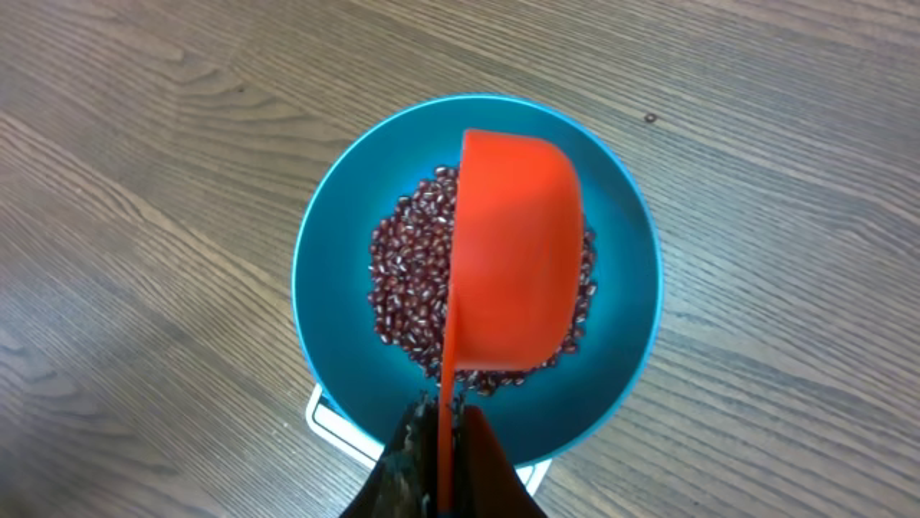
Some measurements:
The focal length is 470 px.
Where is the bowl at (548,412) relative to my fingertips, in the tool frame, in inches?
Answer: right by 1.7 in; down by 3.5 in; forward by 4.0 in
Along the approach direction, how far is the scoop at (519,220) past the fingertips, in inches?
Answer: approx. 0.8 in
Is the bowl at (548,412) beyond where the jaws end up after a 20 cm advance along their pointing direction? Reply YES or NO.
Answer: NO
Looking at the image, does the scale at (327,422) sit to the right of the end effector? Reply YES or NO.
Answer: NO
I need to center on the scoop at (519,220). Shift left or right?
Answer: right
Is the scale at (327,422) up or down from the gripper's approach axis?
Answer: down
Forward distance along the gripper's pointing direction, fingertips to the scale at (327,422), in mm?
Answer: approx. 160 mm
